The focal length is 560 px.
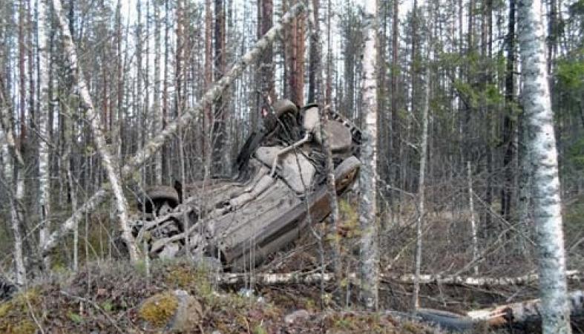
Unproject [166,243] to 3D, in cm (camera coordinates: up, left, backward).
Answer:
(-95, 157, -705)

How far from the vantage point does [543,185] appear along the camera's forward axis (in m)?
5.75

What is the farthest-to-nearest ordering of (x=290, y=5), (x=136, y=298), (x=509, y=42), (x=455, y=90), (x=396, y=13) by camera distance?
1. (x=396, y=13)
2. (x=455, y=90)
3. (x=509, y=42)
4. (x=290, y=5)
5. (x=136, y=298)

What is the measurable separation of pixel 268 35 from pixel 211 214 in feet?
9.31

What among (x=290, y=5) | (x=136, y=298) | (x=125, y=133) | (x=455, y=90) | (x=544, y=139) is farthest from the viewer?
(x=125, y=133)

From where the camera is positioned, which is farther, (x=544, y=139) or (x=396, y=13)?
(x=396, y=13)

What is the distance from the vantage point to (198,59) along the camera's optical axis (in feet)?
29.9

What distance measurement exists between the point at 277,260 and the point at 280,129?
237cm

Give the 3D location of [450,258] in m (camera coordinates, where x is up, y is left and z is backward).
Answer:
(-1.31, -2.27, -8.08)

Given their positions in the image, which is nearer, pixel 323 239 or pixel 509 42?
pixel 323 239

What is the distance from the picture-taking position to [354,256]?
708cm

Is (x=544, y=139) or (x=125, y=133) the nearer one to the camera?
(x=544, y=139)

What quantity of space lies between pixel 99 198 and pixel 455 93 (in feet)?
34.9

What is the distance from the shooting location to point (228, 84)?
7.73 metres

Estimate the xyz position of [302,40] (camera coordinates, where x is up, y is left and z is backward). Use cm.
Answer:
(357, -29, -1590)

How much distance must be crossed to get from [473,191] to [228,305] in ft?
18.2

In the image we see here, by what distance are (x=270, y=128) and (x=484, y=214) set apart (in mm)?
4746

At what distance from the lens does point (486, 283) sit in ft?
25.2

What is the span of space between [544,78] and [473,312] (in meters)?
2.73

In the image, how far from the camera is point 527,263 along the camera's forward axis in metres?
8.11

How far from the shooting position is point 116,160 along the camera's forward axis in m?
6.02

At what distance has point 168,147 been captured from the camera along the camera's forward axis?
12.8 m

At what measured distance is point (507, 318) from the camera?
21.7ft
